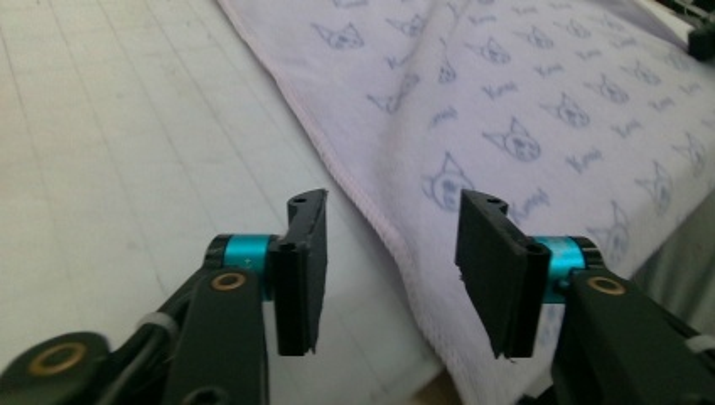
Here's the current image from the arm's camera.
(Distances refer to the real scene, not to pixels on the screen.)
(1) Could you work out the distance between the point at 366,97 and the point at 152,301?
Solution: 12.7 centimetres
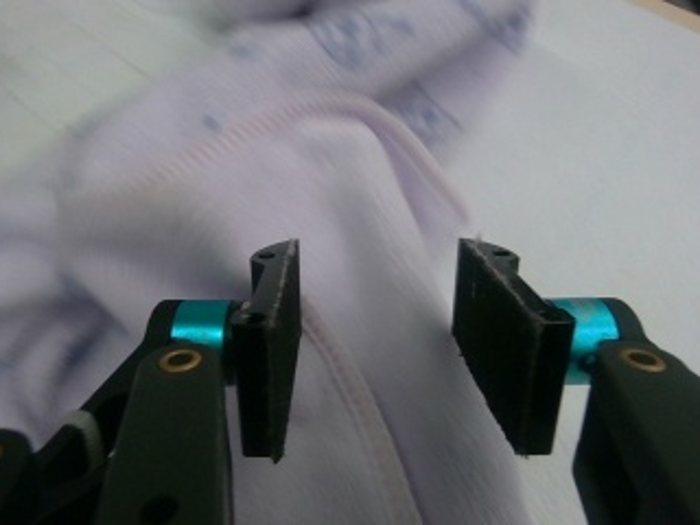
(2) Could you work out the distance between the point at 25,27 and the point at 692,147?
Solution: 31.2 centimetres
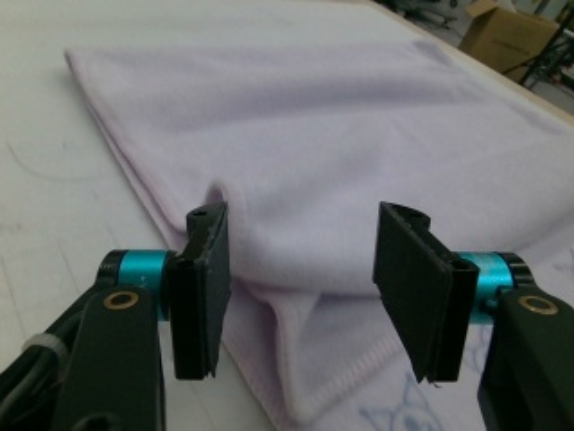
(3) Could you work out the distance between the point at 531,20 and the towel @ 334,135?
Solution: 269.2 centimetres
